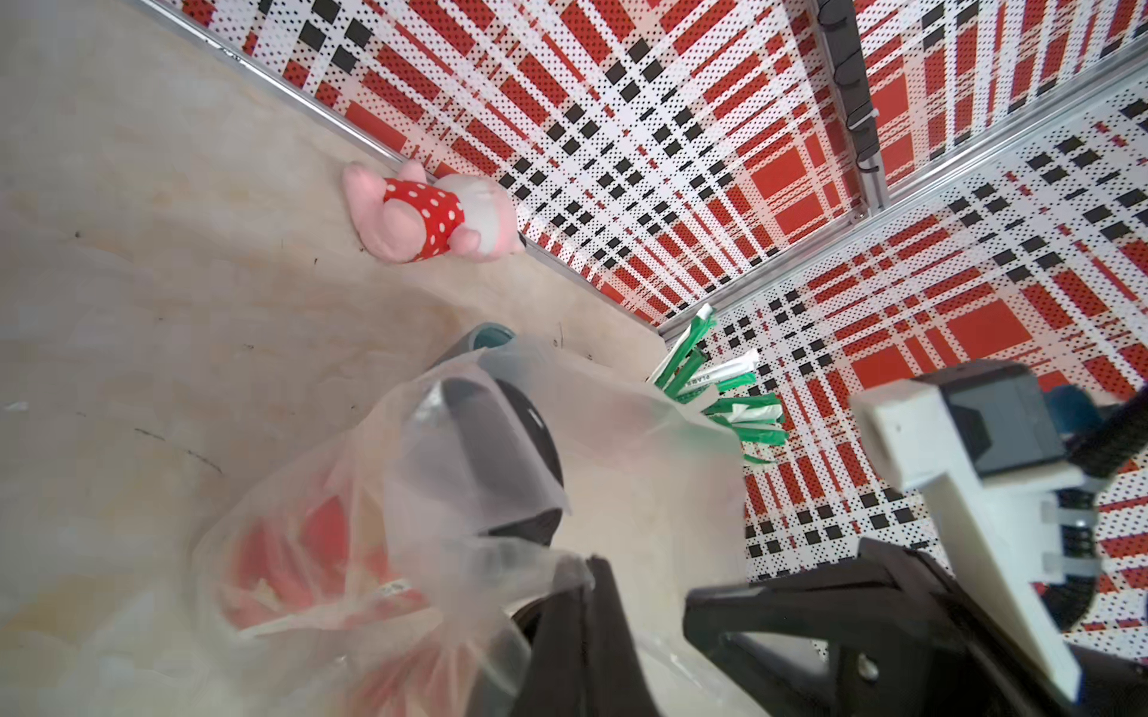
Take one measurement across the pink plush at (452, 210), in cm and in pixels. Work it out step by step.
Actual span ≈ 16.2 cm
Edges: (350, 213), (514, 209)
Span in the image = √((514 - 350)² + (213 - 209)²) = 164 px
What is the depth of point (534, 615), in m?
0.091
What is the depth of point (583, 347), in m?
0.619
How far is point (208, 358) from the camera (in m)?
0.258
